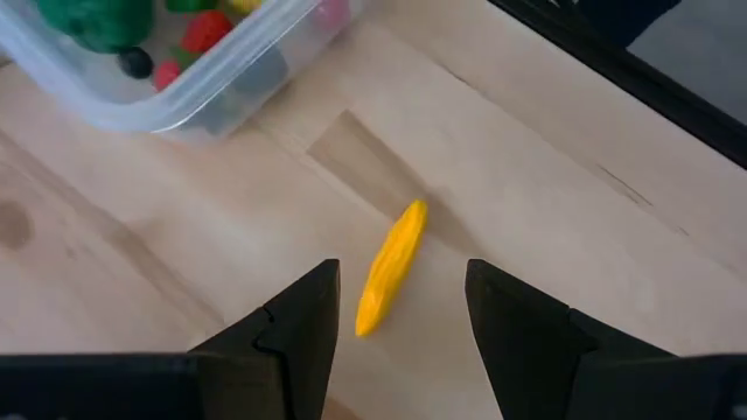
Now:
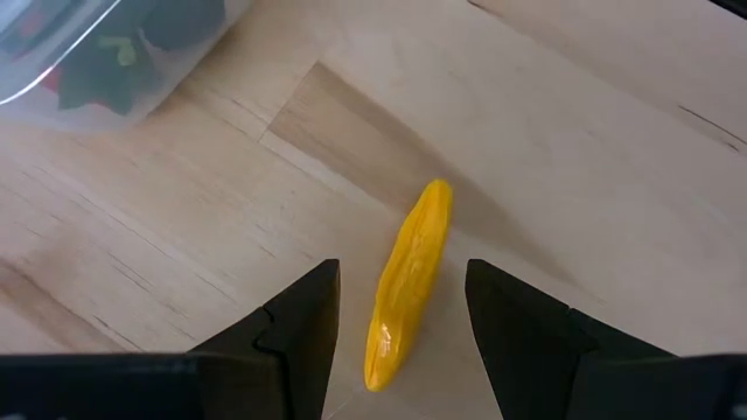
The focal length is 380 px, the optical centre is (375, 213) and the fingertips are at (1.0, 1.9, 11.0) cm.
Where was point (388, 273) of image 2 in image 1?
[378, 259]
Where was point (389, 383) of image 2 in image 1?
[372, 331]
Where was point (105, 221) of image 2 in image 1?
[192, 204]
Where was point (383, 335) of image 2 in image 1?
[369, 296]
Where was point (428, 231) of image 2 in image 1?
[408, 234]
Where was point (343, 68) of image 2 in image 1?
[363, 116]
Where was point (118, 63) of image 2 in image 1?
[223, 107]
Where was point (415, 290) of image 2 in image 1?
[394, 272]
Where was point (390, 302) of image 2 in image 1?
[377, 277]
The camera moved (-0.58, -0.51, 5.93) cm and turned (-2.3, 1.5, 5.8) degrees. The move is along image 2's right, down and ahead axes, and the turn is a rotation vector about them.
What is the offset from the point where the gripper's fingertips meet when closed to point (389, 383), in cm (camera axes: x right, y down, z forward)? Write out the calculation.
In image 1: (372, 331)
Lens distortion: small
With the camera's turn undone = (372, 331) rotated by (2.3, -1.5, -5.8) degrees = (373, 315)
Shift in y = 315 − 383 = -68 px
Pixels from centre = 315 − 213 = 102 px
Depth = (focal length × move down − pixels from centre × move ahead) / shift = (380 × (-0.51) − 102 × 5.93) / (-68) = (-193.8 − 604.86) / (-68) = -798.66 / (-68) = 11.7 cm
Right of the camera = (x − centre x) × depth / focal length = (389 − 375) × 11.7 / 380 = 0.4 cm
Down from the camera = (y − centre y) × depth / focal length = (383 − 213) × 11.7 / 380 = 5.2 cm
Offset = (right, down, depth) − fingertips = (0.4, 5.2, 11.7) − (1.0, 1.9, 11.0) = (-0.6, 3.3, 0.7) cm
Between the fingers? no
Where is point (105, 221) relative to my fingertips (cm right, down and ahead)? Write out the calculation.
In image 1: (192, 204)
Lens distortion: small
With the camera's turn undone = (192, 204) rotated by (2.3, -1.5, -5.8) degrees = (179, 208)
Shift in x = 179 − 105 = 74 px
Pixels from centre = 179 − 375 = -196 px
Depth = (focal length × move right − pixels from centre × move ahead) / shift = (380 × (-0.58) − (-196) × 5.93) / 74 = (-220.4 − (-1162.28)) / 74 = 941.88 / 74 = 12.7 cm
Right of the camera ≈ -9.2 cm
Down from the camera ≈ 0.3 cm
Offset = (right, down, depth) − fingertips = (-9.2, 0.3, 12.7) − (1.0, 1.9, 11.0) = (-10.2, -1.6, 1.7) cm
Between the fingers? no
